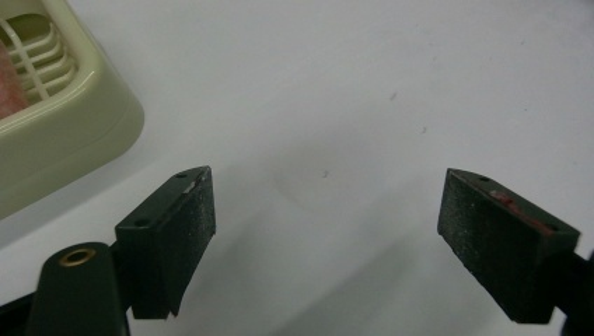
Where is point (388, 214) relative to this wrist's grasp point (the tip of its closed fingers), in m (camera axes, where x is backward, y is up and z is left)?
(-0.005, -0.011, -0.026)

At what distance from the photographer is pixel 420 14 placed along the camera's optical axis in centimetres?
17.4

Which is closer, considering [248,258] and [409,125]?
[248,258]

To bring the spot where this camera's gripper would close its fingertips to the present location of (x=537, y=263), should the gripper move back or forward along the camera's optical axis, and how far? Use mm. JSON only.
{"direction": "back", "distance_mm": 52}

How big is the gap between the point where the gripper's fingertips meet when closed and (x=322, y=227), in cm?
1.5

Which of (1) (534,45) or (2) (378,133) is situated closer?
(2) (378,133)

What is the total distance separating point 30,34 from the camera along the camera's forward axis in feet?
0.45

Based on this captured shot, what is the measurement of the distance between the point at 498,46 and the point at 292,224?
15.0cm

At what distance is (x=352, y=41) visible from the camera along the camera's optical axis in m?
0.16

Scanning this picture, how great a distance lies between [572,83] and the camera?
0.504ft

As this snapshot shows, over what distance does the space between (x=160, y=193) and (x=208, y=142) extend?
0.190 ft

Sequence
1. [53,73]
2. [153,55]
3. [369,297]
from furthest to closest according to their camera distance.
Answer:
[153,55] → [53,73] → [369,297]

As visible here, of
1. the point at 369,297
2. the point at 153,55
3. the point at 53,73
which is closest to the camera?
the point at 369,297

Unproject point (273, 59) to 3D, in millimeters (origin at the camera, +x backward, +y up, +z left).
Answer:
(-154, 55, 12)

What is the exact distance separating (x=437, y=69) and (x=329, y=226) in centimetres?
10.2

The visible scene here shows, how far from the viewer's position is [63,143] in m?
0.11

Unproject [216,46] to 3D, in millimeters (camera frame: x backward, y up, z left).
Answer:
(-157, 63, 42)

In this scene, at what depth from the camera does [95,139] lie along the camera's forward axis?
11.4cm

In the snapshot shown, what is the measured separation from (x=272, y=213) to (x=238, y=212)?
0.043 feet

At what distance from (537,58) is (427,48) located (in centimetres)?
5.9

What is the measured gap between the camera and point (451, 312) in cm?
10.4

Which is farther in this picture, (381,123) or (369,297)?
(381,123)

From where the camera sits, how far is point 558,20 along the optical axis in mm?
175

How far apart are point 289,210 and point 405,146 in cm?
5.9

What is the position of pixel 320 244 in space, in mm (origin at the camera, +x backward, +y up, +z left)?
(-113, -28, -8)

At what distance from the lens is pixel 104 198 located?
0.12m

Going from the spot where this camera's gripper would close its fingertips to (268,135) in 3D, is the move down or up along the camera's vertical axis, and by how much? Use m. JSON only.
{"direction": "up", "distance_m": 0.022}
